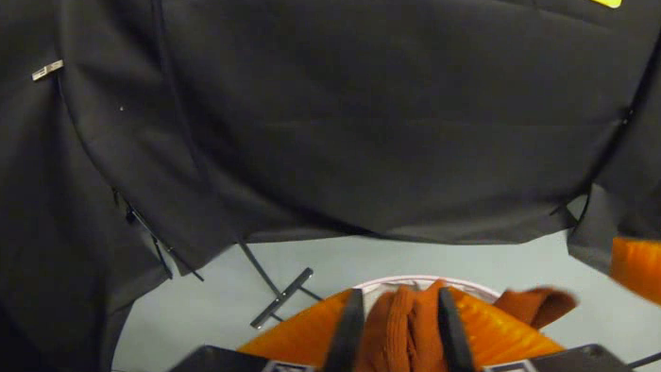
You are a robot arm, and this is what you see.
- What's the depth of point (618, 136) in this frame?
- 633 millimeters
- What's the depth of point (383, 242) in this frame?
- 1132 millimeters
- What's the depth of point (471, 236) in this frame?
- 975 millimeters
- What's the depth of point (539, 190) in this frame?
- 807 millimeters
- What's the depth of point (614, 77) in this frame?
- 495 millimeters
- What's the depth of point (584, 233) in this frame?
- 809 millimeters
